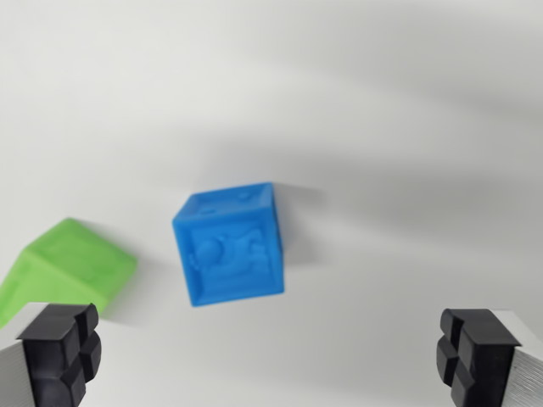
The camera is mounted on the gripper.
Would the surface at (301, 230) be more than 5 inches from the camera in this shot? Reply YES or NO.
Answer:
YES
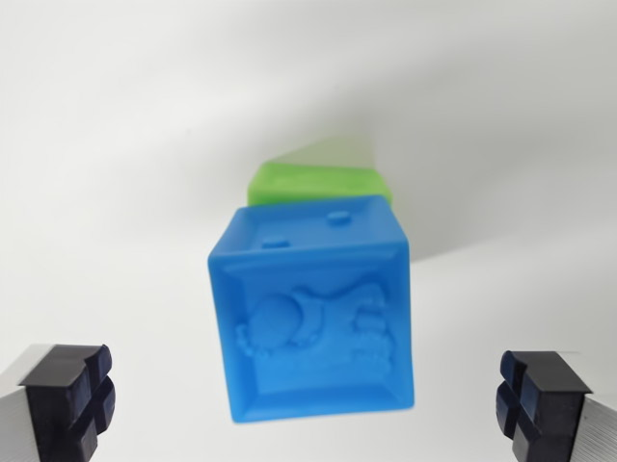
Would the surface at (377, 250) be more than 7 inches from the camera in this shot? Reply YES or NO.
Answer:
NO
